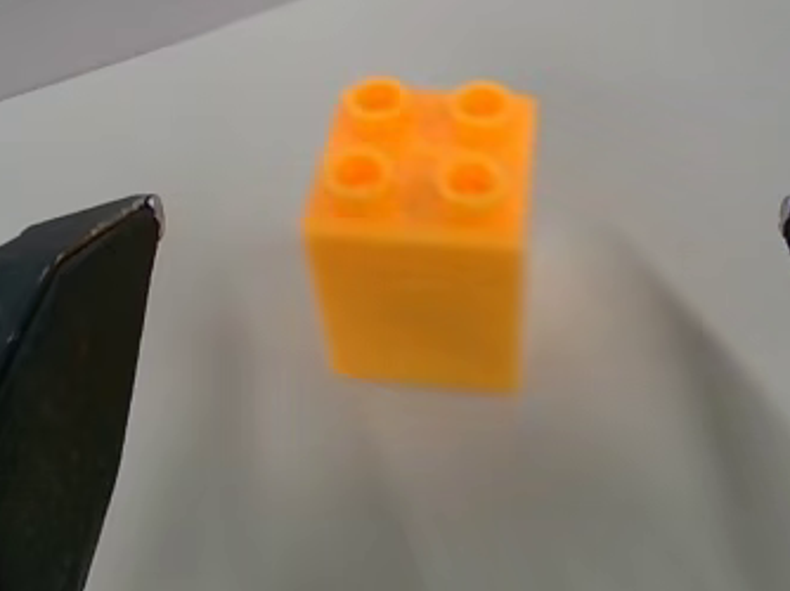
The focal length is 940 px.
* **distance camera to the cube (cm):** 13
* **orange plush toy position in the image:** Not in the image.
